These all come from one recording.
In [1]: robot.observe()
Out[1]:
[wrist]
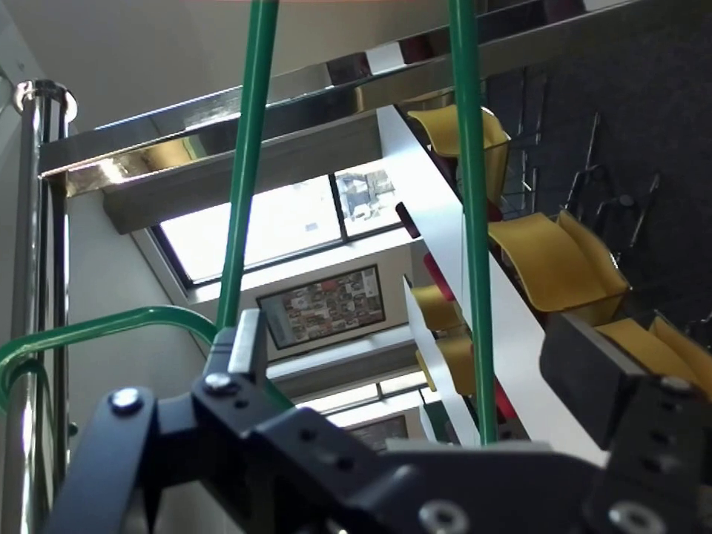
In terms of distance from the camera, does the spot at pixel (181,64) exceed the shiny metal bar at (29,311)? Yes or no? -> yes
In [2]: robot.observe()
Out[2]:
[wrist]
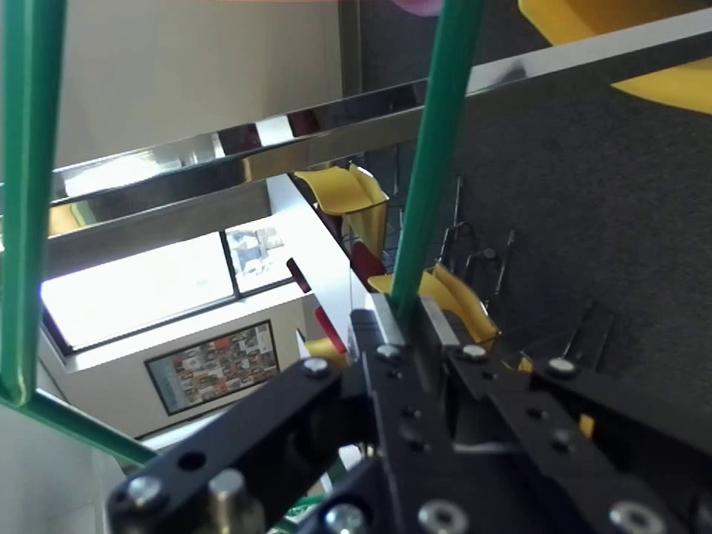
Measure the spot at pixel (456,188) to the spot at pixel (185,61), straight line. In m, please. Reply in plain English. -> Somewhere around 1.99 meters.
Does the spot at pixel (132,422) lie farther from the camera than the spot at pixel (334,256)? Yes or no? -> yes
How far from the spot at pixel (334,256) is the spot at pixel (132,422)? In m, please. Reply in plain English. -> Looks like 3.45 meters.
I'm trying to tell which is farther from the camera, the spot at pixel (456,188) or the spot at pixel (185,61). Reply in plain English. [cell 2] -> The spot at pixel (185,61) is farther.
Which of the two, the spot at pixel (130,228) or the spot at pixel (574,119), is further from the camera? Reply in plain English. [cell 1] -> It's the spot at pixel (130,228).
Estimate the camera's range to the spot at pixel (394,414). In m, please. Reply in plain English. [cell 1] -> 5.21 meters or so.
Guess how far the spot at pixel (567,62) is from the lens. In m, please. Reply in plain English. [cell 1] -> Estimated at 2.64 meters.
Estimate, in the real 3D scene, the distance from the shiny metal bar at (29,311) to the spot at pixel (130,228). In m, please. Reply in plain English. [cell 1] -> It's about 4.11 meters.
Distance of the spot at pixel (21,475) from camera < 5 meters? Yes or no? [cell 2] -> yes
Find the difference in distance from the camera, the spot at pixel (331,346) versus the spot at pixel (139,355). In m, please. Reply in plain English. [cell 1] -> Roughly 2.09 meters farther from the camera.
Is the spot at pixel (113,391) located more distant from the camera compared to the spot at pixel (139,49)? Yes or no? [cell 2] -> yes
